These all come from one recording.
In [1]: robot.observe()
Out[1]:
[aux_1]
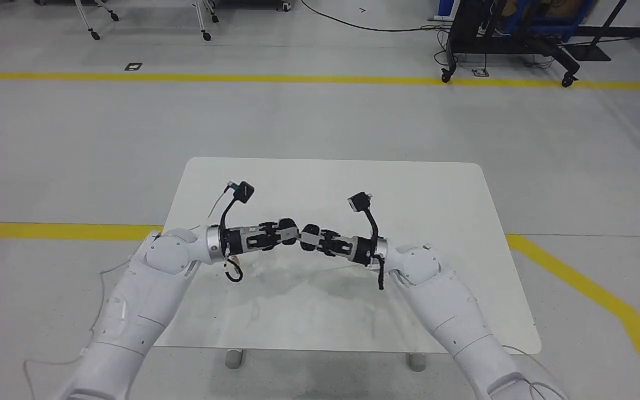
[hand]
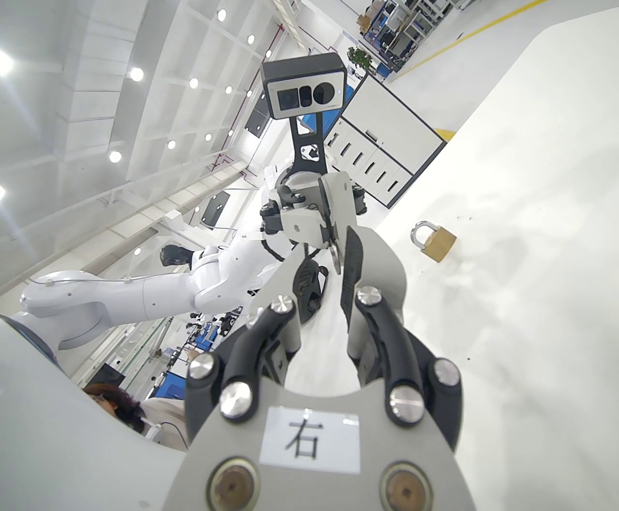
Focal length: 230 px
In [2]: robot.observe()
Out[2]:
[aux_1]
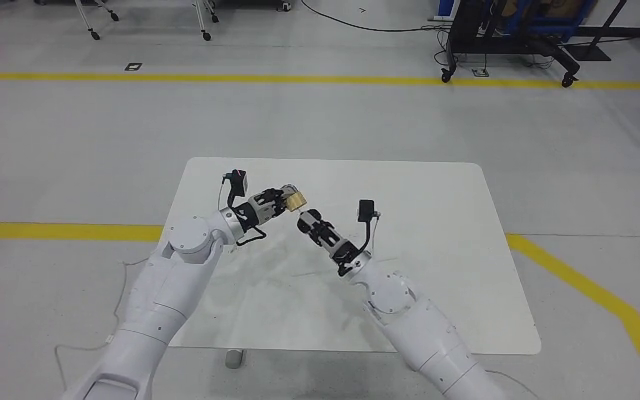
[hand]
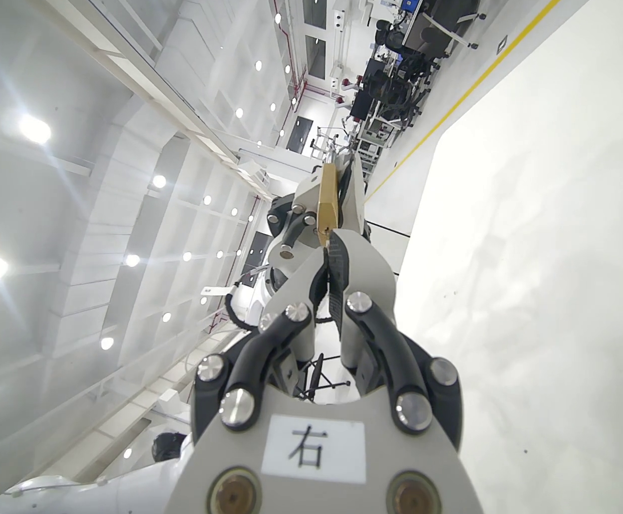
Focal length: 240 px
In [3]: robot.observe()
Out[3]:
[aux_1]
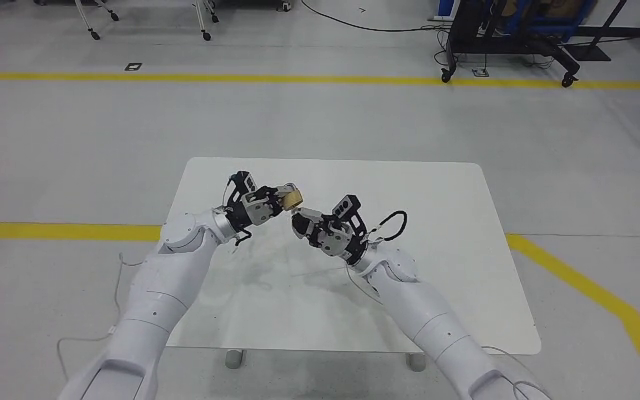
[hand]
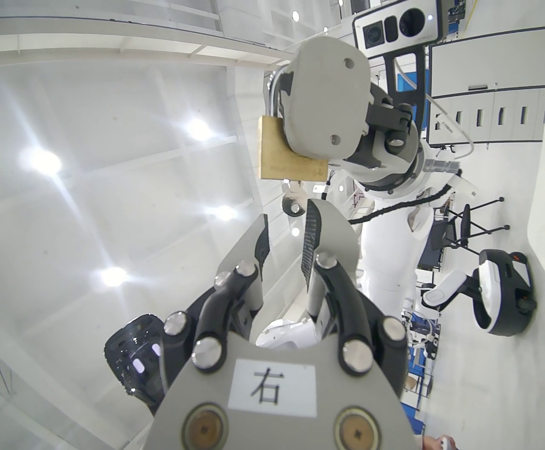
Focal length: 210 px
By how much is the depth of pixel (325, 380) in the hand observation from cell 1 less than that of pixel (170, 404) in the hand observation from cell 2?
4.09 meters
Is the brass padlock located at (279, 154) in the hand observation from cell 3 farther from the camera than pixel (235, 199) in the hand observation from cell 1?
no
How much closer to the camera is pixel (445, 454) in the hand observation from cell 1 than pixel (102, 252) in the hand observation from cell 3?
2.91 meters
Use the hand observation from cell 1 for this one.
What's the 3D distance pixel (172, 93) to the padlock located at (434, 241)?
5.24 meters
